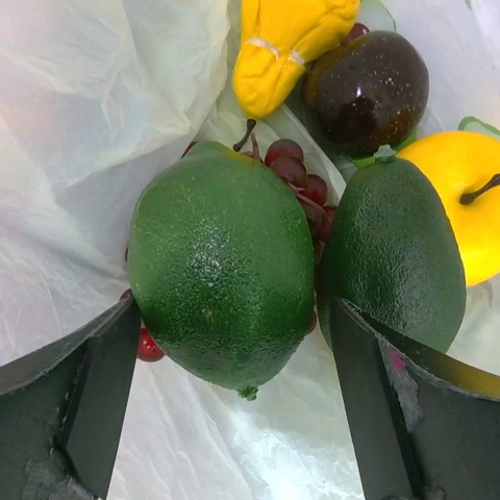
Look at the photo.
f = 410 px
1. Sliding the pear straight sideways out of the frame, which way is the shorter trip, left or right?
Right.
2. Would a coin placed midway between the lime and the pear be on the left of the pear in the photo?
Yes.
